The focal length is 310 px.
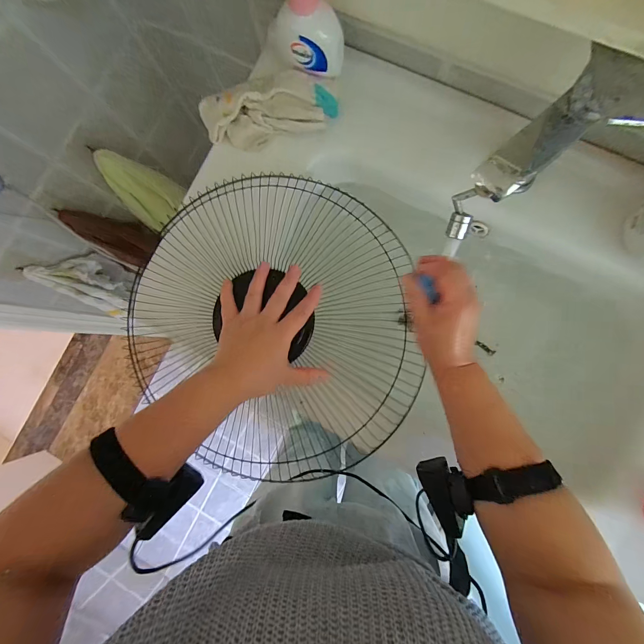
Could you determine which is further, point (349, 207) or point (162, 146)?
point (162, 146)

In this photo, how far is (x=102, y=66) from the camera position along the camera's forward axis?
60.0 cm

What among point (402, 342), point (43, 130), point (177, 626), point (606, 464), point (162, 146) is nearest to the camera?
point (177, 626)

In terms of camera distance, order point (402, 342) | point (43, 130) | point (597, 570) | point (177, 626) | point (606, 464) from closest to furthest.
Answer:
point (177, 626) < point (597, 570) < point (402, 342) < point (606, 464) < point (43, 130)

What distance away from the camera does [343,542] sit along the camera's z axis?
0.30 m

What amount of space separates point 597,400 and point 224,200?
0.57 meters

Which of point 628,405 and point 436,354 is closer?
point 436,354

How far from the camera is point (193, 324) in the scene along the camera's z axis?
1.276ft

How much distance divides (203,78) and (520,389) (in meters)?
0.95

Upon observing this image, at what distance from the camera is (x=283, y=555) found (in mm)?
257

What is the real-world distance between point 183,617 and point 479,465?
260 mm

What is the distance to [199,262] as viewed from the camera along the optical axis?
1.263 ft

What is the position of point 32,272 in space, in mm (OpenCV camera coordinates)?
(-588, -101, 627)

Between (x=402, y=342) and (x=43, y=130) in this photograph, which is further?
(x=43, y=130)

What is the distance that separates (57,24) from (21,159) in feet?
0.76

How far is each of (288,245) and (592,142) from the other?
0.39 meters

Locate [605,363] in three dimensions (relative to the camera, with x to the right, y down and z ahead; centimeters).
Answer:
(39.5, 5.8, 43.0)

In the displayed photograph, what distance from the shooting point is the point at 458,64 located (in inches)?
15.50

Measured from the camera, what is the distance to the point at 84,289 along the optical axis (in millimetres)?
728

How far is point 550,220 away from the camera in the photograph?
0.43 m

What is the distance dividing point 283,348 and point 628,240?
1.436ft

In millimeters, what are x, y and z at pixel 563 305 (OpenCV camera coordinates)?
(351, -24, 448)

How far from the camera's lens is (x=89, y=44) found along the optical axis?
567 mm
